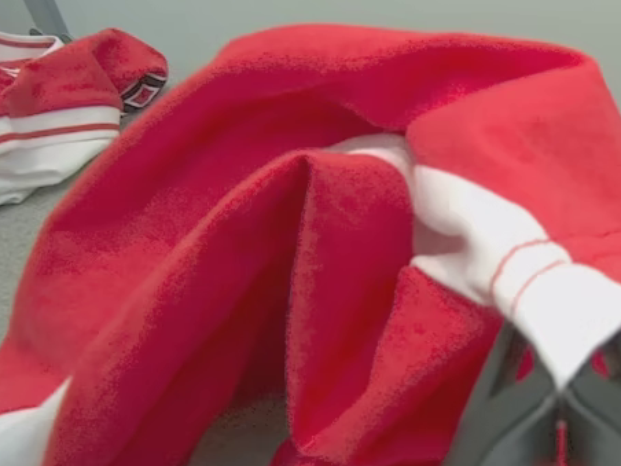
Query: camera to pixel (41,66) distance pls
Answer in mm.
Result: Around 407 millimeters.
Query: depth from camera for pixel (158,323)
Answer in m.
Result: Pixel (158,323) sits about 0.150 meters away.
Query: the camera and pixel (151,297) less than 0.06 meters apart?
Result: No
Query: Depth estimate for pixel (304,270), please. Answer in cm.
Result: 13.7 centimeters or so.
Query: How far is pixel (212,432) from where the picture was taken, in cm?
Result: Maybe 23.5 centimeters.
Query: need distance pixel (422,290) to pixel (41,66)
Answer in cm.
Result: Somewhere around 33.6 centimeters.
